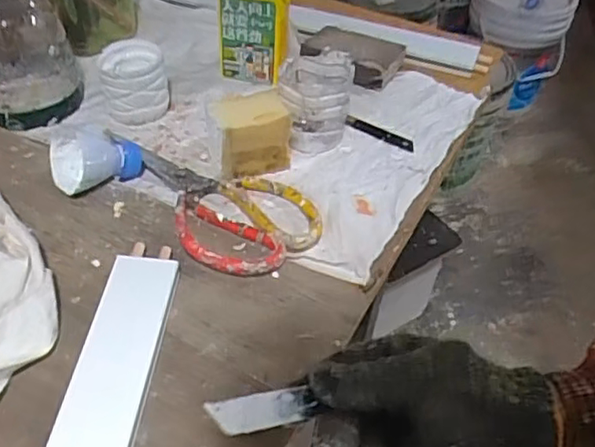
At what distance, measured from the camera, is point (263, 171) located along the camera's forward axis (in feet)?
1.777

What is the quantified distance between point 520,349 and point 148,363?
1.262 m

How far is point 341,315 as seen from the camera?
0.439 meters

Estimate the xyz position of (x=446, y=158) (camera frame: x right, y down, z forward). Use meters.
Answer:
(0.143, -0.062, 0.593)

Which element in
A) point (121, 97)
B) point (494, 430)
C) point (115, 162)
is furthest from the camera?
point (121, 97)

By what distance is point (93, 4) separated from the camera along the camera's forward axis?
62.2cm

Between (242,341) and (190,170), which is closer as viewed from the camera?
(242,341)

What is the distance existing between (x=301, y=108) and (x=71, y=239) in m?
0.225

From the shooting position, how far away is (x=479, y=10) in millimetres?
1869

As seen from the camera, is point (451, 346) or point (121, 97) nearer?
point (451, 346)

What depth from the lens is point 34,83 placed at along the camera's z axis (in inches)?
21.54

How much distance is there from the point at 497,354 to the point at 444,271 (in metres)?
0.233

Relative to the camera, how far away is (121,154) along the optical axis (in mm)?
510

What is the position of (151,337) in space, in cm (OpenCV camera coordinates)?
(-9.8, 7.6, 40.3)

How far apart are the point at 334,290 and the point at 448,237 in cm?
89.2

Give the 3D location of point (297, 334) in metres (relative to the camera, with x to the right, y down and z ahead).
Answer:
(0.000, 0.077, 0.424)

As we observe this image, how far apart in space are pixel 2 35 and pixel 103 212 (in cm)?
18.8

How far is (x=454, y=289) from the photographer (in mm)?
1545

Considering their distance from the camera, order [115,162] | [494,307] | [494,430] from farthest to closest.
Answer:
[494,307]
[115,162]
[494,430]

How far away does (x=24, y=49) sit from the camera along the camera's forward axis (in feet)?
1.743

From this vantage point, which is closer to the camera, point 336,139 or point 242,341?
point 242,341

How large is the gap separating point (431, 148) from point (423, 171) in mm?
37

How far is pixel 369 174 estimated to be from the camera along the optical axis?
21.82 inches
